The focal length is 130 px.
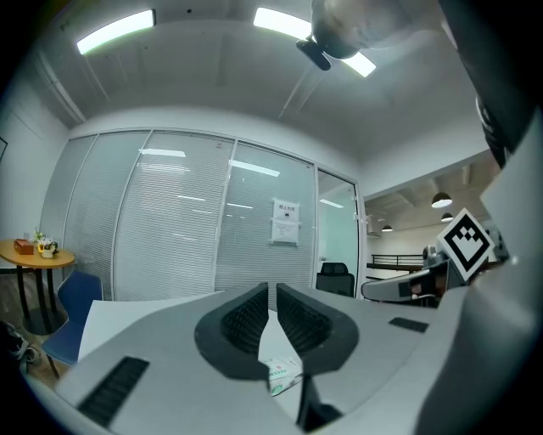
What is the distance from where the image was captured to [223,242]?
120.1 cm

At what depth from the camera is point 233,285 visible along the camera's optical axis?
1152mm

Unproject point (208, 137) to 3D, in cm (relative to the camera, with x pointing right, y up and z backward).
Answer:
(-79.6, 101.6, -133.8)

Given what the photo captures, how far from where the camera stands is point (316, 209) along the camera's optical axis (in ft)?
5.421

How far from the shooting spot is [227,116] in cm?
147.8

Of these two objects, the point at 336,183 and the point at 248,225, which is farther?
the point at 336,183

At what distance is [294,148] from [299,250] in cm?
144.3

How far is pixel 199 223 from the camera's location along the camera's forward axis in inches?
45.50

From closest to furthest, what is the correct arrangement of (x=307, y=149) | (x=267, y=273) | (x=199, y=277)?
(x=199, y=277)
(x=267, y=273)
(x=307, y=149)

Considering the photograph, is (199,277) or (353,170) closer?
(199,277)

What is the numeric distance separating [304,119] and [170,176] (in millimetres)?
2311

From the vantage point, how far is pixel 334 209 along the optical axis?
1.886 metres

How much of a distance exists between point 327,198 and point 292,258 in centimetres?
108.7

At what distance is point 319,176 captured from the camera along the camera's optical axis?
185.2 centimetres

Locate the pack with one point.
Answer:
[282,371]

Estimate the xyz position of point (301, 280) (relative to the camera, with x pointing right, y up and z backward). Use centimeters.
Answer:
(35.0, -74.2, -141.5)

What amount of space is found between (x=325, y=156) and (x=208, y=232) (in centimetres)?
205.4

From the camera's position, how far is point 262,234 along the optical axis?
1351 mm
